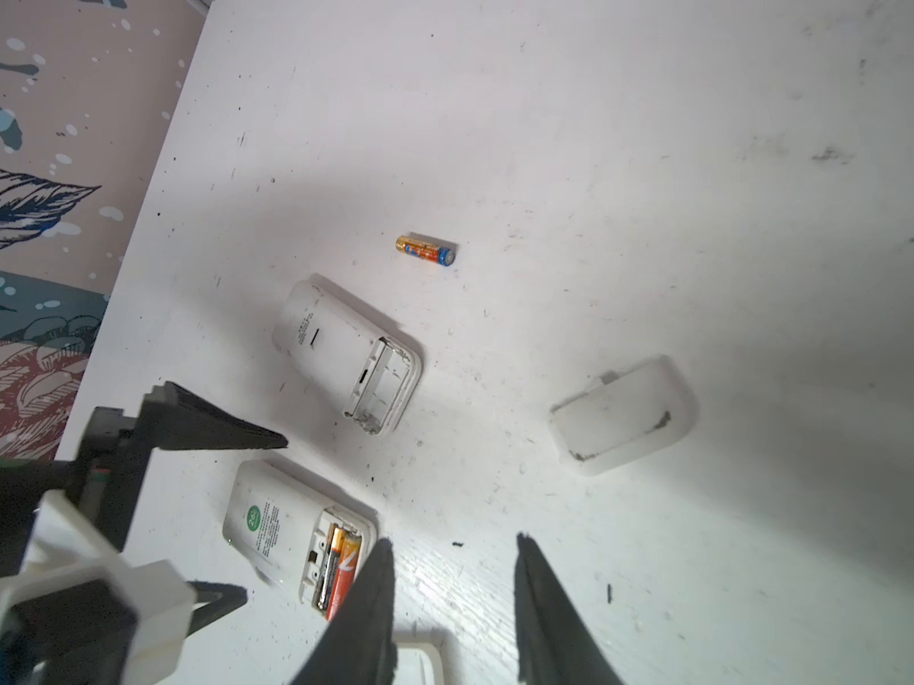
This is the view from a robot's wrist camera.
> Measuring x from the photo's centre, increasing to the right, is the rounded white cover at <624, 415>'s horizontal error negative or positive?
positive
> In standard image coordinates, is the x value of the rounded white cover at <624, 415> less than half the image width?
no
